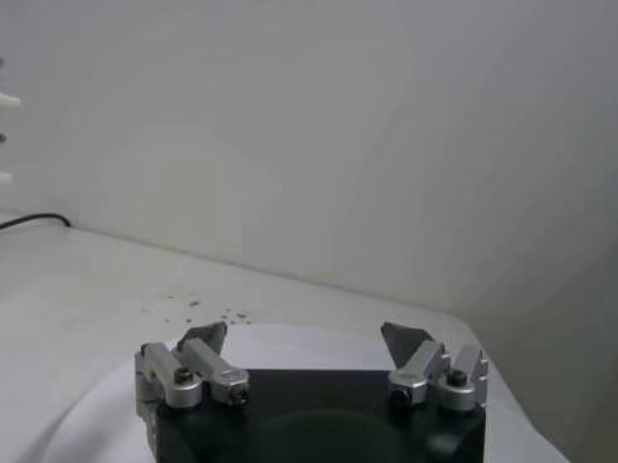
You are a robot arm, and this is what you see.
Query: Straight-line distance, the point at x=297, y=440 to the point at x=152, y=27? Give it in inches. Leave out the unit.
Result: 23.0
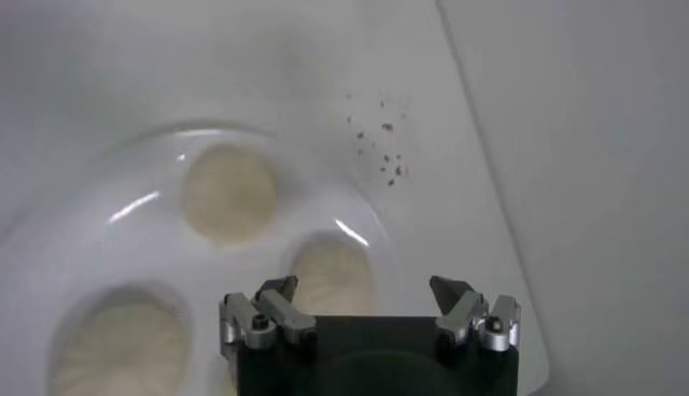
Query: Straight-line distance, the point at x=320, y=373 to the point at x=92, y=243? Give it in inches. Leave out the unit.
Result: 8.8
